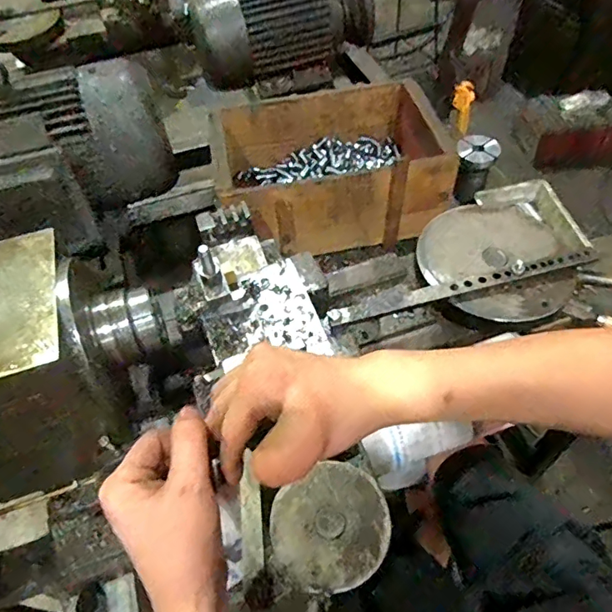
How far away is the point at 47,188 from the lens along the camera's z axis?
593mm

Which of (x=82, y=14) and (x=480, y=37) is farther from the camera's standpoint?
(x=480, y=37)

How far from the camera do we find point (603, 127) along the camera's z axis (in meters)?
1.962

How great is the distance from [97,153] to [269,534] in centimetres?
52.2

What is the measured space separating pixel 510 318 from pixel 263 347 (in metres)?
0.369

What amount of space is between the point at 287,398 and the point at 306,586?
20.2cm

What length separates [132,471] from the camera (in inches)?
11.24

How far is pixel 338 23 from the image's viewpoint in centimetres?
95.8

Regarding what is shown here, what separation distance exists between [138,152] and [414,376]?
53.9cm

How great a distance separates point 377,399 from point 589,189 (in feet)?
7.327

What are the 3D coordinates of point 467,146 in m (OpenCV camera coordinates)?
(0.269, -0.266, 0.816)

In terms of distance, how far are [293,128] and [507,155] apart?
5.063 ft

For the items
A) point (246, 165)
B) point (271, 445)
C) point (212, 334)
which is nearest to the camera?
point (271, 445)

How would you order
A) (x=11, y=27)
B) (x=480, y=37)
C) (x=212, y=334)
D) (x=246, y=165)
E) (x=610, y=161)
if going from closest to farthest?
(x=212, y=334)
(x=246, y=165)
(x=11, y=27)
(x=610, y=161)
(x=480, y=37)

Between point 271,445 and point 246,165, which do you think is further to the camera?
point 246,165

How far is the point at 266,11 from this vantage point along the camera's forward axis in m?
0.913

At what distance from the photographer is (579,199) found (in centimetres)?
212.1

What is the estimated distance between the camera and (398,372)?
304 mm

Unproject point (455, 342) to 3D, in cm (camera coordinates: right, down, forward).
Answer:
(18.0, 4.4, 59.0)

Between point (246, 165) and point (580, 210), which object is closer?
point (246, 165)

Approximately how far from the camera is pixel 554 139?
2.038 m

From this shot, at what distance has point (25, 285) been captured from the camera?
425 mm

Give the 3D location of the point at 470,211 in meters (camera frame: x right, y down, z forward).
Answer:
(0.222, -0.128, 0.661)
